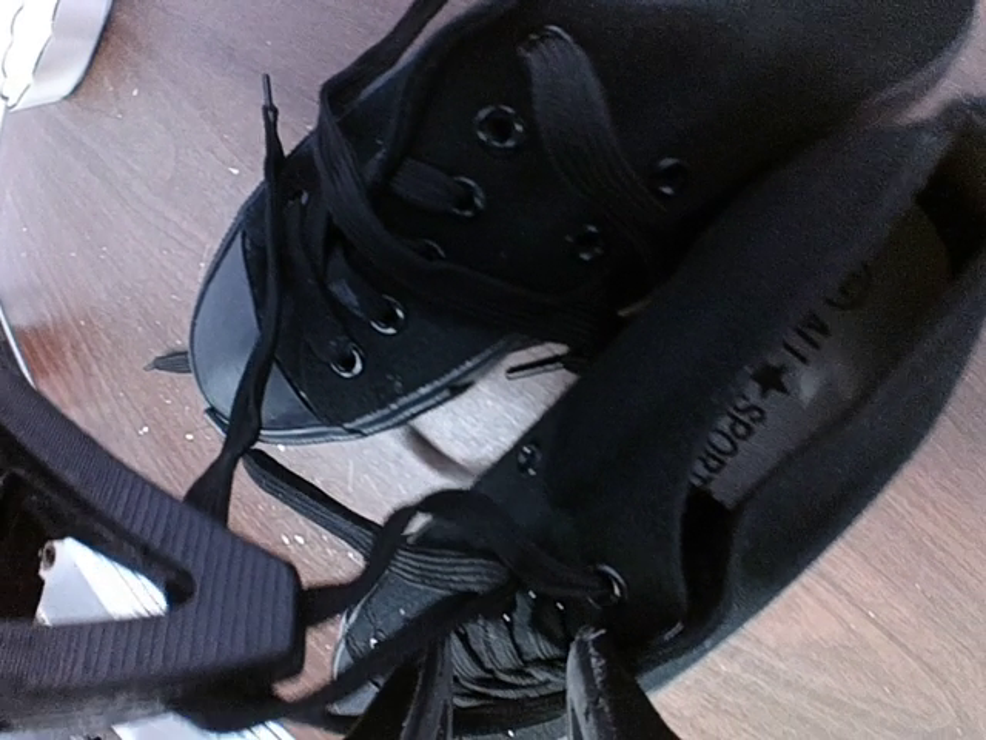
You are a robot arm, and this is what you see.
### how far forward must the claw go to be level with the shoe located at (490, 196)
[inches]
1.5 inches or so.

### I'm trying to aim at the shoe located at (490, 196) — tell me the sideways and up/down shift. [inches]
Jog 0.1 inches to the left and 3.1 inches up.

### How far is the insole located at (851, 339) in front of your fingers, counting only the direction they point, in inches?
The insole located at (851, 339): 1.2 inches.

### is it lined up with the insole located at (851, 339) within 2 inches or not
Reply YES or NO.
NO

